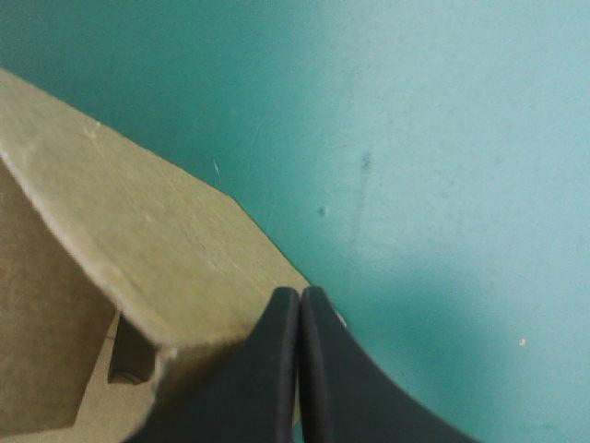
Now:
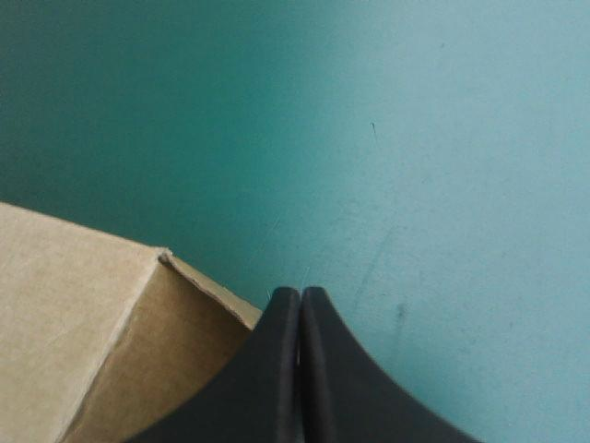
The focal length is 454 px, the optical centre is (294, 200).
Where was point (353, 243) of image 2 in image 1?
[307, 91]
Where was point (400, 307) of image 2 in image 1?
[365, 158]
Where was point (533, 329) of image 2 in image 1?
[524, 159]
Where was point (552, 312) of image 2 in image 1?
[548, 137]
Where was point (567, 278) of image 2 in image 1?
[567, 94]
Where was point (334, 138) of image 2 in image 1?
out of view
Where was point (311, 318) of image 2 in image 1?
on the gripper
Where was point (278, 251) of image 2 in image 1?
[222, 113]
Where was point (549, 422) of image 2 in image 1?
[546, 264]
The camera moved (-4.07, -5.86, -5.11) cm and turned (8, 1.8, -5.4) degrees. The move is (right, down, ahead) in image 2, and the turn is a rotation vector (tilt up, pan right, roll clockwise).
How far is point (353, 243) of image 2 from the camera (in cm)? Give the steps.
Match in image 1: (307, 91)
Lens distortion: small
Without the rotation = (307, 91) rotated by (-8, -1.8, 5.4) degrees = (300, 157)
Shift in y = 157 - 243 = -86 px
Pixels from centre = 157 - 200 = -43 px
Depth = (focal length · move down - pixels from centre · move ahead) / shift = (454 · (-5.86) - (-43) · (-5.11)) / (-86) = (-2660.44 - 219.73) / (-86) = -2880.17 / (-86) = 33.5 cm
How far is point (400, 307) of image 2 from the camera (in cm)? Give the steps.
Match in image 1: (365, 158)
Lens distortion: small
Without the rotation = (365, 158) rotated by (-8, -1.8, 5.4) degrees = (351, 228)
Shift in y = 228 - 307 = -79 px
Pixels from centre = 228 - 200 = 28 px
Depth = (focal length · move down - pixels from centre · move ahead) / shift = (454 · (-5.86) - 28 · (-5.11)) / (-79) = (-2660.44 - (-143.08)) / (-79) = -2517.36 / (-79) = 31.9 cm
